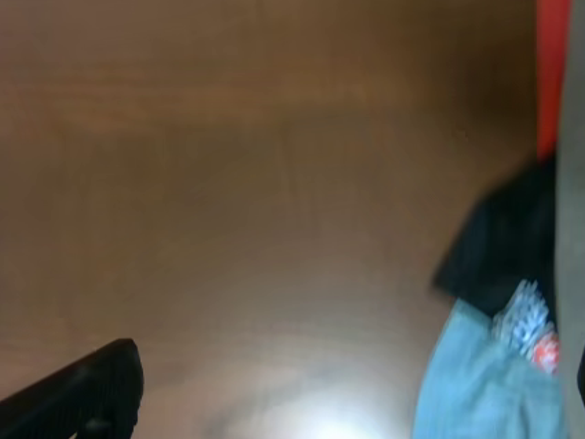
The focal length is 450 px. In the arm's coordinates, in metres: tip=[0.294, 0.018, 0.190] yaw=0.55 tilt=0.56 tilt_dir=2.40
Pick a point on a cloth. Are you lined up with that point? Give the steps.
Cloth: at (490, 419)
Where the gripper would land: (410, 297)
Offset right in the picture ≈ 0.048 m
Offset up in the picture ≈ -0.071 m
Picture right, in the arm's axes = (cos(yaw), sin(yaw)) = (cos(0.55), sin(0.55)) = (0.853, 0.523)
Picture up, in the arm's axes = (-sin(yaw), cos(yaw)) = (-0.523, 0.853)
Move = offset right · picture right + offset up · picture up = 0.048 · (0.853, 0.523) + (-0.071) · (-0.523, 0.853) = (0.078, -0.035) m
New position = tip + move = (0.294, 0.018) + (0.078, -0.035) = (0.372, -0.017) m
Distance to move = √(0.078² + (-0.035)²) = 0.085 m
Lined up (within 0.02 m)? 0.085 ≥ 0.02, so no
